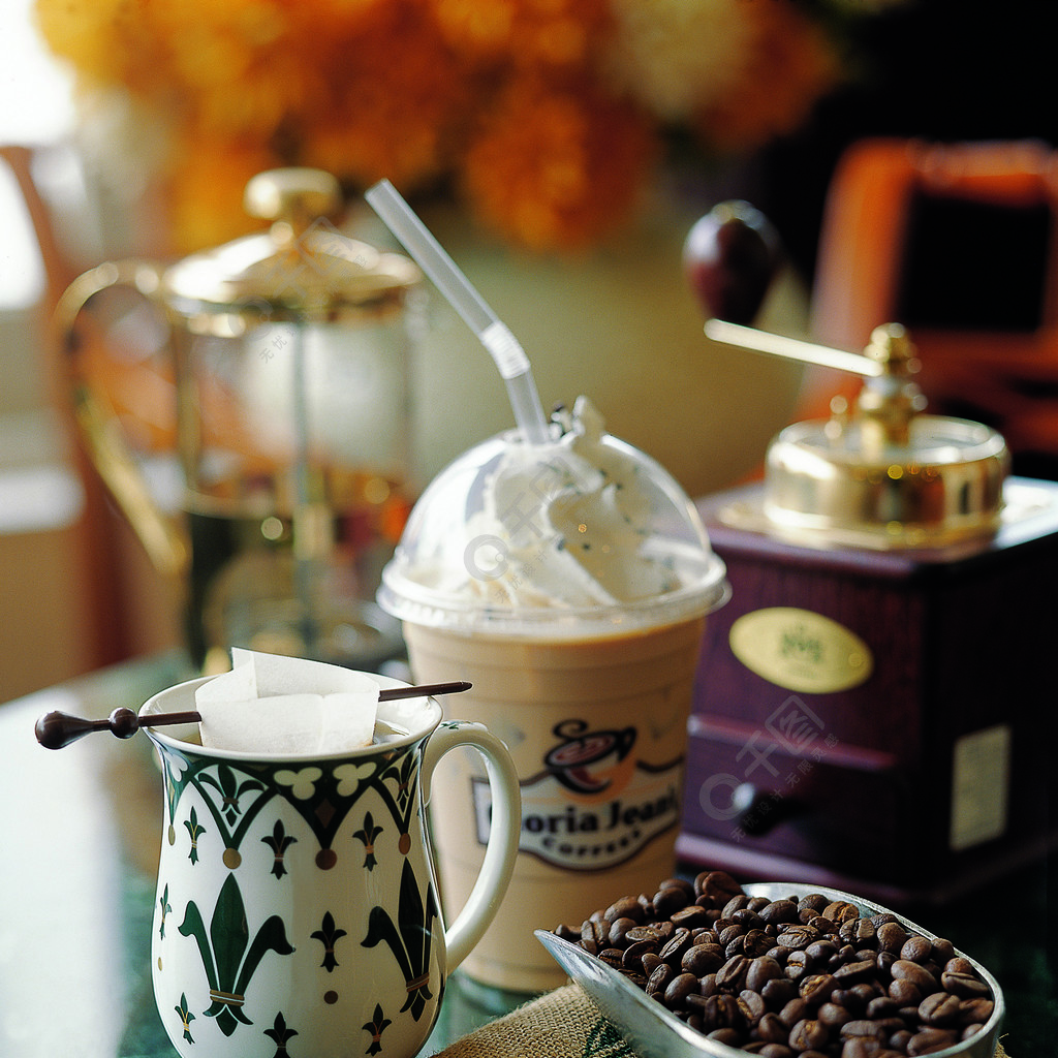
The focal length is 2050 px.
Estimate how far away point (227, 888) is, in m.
0.49
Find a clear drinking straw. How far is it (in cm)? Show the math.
Position in the image: (466, 307)
Endpoints: (379, 182), (548, 438)
Size in pixels = √((548 − 379)² + (438 − 182)²) = 307 px
True size ≈ 8.7 cm
Distance = focal length × true size ÷ size in pixels = 2050 × 8.7 ÷ 307 = 58.1 cm
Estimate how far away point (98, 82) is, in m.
0.94
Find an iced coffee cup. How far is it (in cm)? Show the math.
Position in the image: (557, 668)
Endpoints: (553, 986), (582, 398)
Size in pixels = √((582 − 553)² + (986 − 398)²) = 589 px
True size ≈ 16.4 cm
Distance = focal length × true size ÷ size in pixels = 2050 × 16.4 ÷ 589 = 57.1 cm
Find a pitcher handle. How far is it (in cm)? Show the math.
Position in the image: (104, 422)
Endpoints: (89, 272), (156, 567)
Size in pixels = √((156 − 89)² + (567 − 272)²) = 303 px
True size ≈ 12.2 cm
Distance = focal length × true size ÷ size in pixels = 2050 × 12.2 ÷ 303 = 82.5 cm
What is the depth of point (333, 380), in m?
0.88
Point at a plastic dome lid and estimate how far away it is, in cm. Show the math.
Position in the image: (554, 540)
Endpoints: (398, 547), (706, 534)
Size in pixels = √((706 − 398)² + (547 − 534)²) = 308 px
True size ≈ 8.6 cm
Distance = focal length × true size ÷ size in pixels = 2050 × 8.6 ÷ 308 = 57.2 cm
